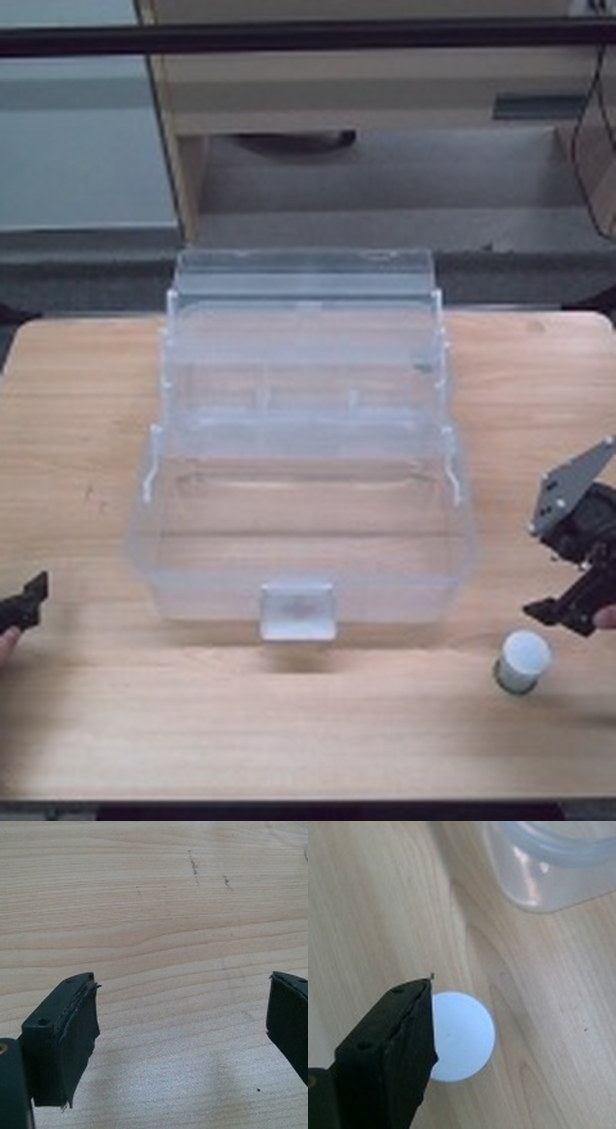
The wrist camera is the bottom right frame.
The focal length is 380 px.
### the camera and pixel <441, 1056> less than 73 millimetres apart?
No.

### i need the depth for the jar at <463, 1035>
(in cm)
17.0 centimetres.

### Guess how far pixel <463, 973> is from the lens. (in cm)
22.8 centimetres.

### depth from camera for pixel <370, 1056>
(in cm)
6.9 centimetres.

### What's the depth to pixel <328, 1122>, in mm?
60 millimetres.

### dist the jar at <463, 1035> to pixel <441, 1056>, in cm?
1.3 centimetres.

